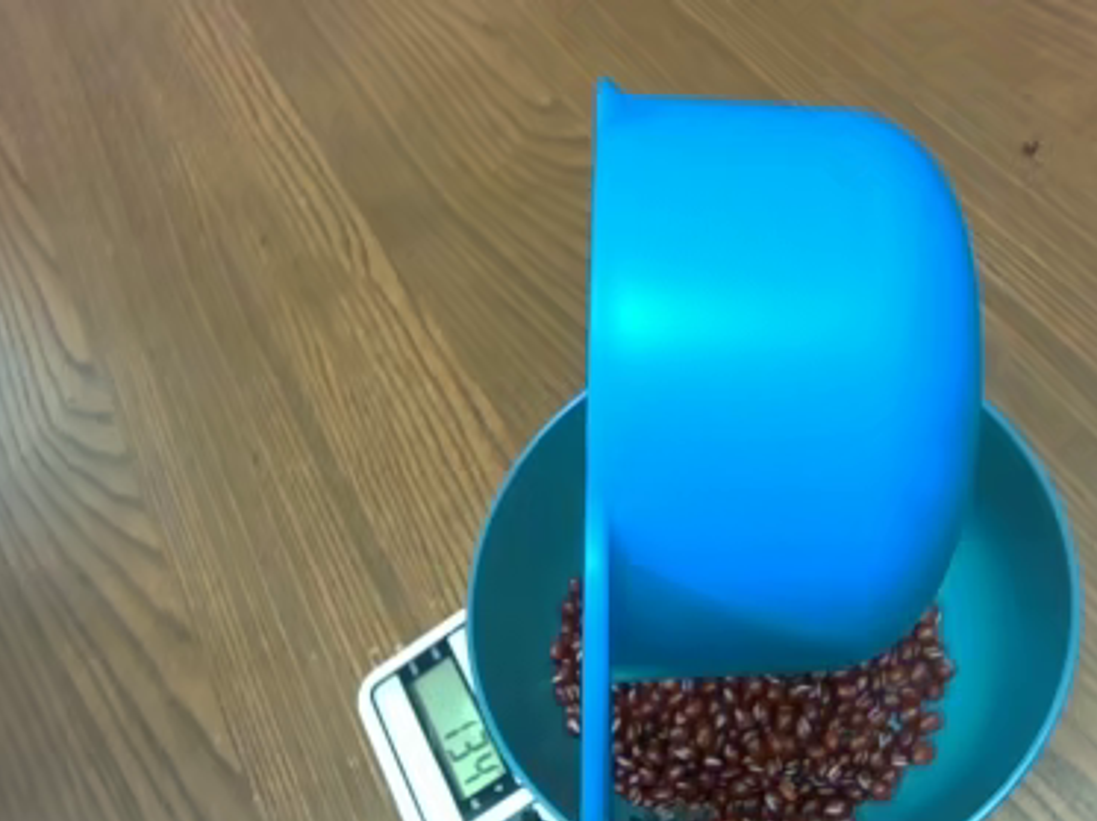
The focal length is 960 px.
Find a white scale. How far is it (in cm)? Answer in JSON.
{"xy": [460, 795], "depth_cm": 34.6}
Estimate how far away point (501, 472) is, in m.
0.419
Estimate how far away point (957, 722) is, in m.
0.290
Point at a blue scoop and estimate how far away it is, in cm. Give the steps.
Position in the image: (786, 295)
Edges: (587, 504), (960, 513)
Size in pixels = √((960 − 587)² + (513 − 504)²) = 373 px
Physical size ≈ 4.1 cm
Distance = focal length × physical size / size in pixels = 960 × 4.1 / 373 = 10.6 cm
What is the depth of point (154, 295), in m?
0.517
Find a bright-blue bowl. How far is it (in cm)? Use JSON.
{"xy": [1016, 590], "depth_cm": 27.4}
